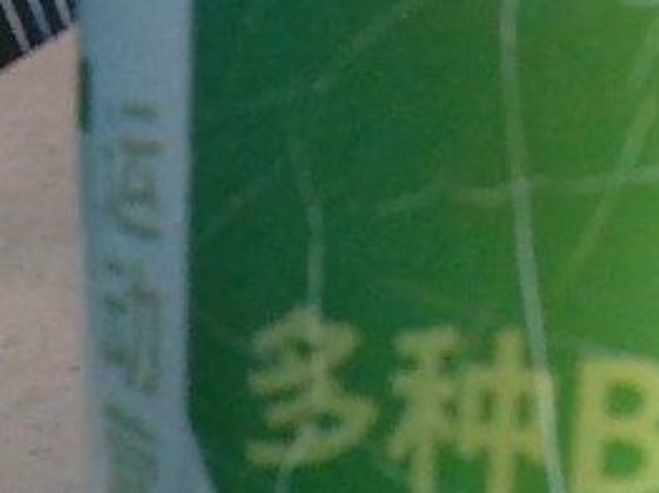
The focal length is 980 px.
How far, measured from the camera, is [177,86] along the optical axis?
0.048 m

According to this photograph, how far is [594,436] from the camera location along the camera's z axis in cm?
4.1

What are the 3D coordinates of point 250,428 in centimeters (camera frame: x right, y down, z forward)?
(-0.4, 0.8, 4.7)

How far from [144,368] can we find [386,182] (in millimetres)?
16

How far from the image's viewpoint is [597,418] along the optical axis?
4.1 cm

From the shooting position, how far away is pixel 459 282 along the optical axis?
0.042 meters

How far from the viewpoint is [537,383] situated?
1.64 inches

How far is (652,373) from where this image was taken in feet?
0.133

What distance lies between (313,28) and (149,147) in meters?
0.011

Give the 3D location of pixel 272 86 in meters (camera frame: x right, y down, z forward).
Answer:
(-0.002, -0.007, 0.045)

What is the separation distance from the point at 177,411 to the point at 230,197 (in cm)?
1.1

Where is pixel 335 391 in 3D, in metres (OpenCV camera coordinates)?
(0.000, 0.006, 0.044)

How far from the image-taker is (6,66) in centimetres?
63.2

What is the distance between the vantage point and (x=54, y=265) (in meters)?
0.469

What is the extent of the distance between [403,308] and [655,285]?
0.036ft

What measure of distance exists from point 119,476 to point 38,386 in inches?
14.66

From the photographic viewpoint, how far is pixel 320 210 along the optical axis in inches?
1.73
